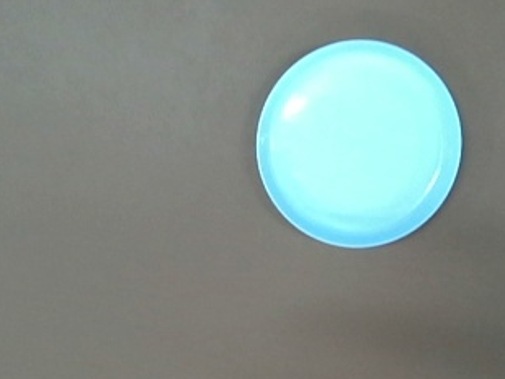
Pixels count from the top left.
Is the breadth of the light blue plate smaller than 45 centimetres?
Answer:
yes
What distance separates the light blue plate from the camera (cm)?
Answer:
58.7 centimetres
